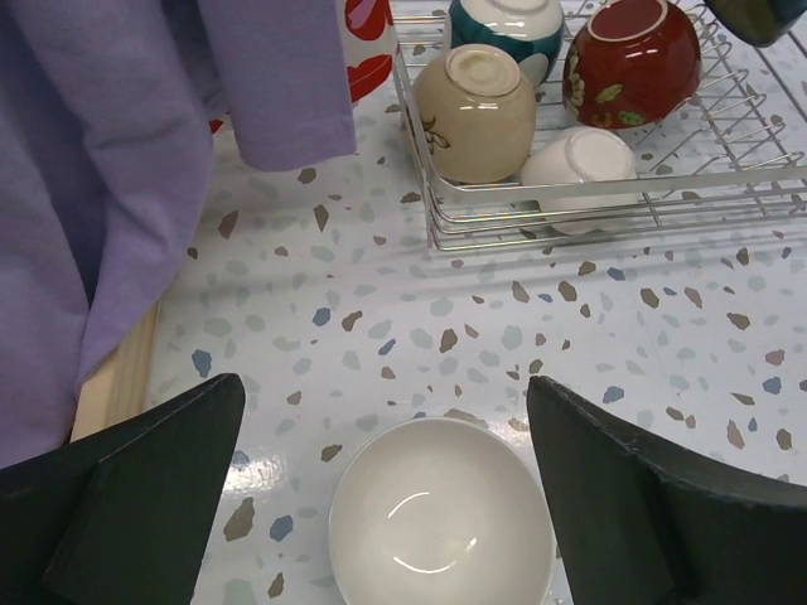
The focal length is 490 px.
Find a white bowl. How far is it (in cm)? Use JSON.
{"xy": [441, 522], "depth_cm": 31.3}
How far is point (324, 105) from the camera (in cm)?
24.7
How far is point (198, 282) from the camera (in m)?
0.37
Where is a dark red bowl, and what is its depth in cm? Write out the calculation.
Position in the image: (632, 69)
Opposite edges: (565, 64), (700, 64)
Size in the image = 700 - 565 = 135 px
Actual size ~ 10.6 cm
Distance = focal length * actual size / size in the image = 490 * 10.6 / 135 = 38.5 cm
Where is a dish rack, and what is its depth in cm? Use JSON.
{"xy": [710, 183], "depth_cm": 35.4}
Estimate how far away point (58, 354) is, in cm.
26.6
